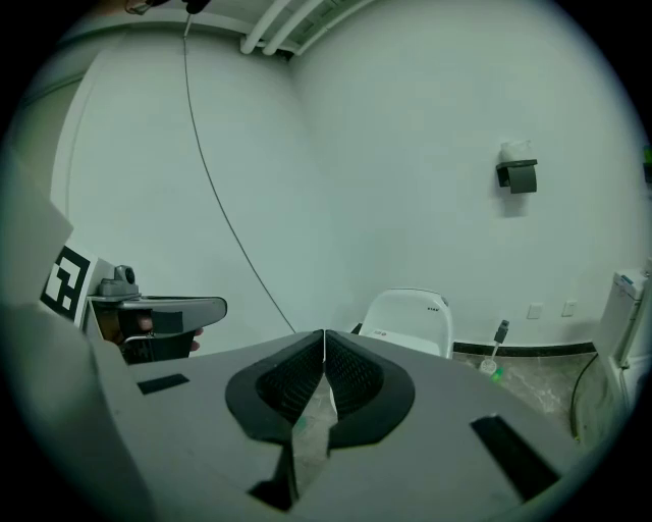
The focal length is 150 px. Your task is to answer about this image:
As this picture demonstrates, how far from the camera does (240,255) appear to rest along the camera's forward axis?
644 millimetres

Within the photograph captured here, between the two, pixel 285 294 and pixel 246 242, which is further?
pixel 285 294

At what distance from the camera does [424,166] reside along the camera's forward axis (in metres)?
0.640

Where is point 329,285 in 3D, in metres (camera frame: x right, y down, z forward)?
(0.019, 0.202, 1.065)

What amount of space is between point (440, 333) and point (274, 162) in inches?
46.47

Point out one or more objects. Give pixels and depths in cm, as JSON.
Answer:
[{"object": "toilet", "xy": [410, 321], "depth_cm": 60.8}]

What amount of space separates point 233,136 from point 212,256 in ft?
2.048

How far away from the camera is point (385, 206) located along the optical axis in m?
0.851

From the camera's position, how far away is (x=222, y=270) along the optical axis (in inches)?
22.89

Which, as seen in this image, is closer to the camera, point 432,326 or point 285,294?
point 432,326

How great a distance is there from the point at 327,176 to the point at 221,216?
2.484 ft

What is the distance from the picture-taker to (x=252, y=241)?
2.261ft

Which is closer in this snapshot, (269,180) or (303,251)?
(269,180)

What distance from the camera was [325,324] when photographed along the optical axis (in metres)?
1.005

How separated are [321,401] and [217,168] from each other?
4.532ft

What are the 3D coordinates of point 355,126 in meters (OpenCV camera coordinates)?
(0.173, -0.798, 0.774)

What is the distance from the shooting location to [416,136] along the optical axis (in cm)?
60.1

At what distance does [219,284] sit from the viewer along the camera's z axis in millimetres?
567
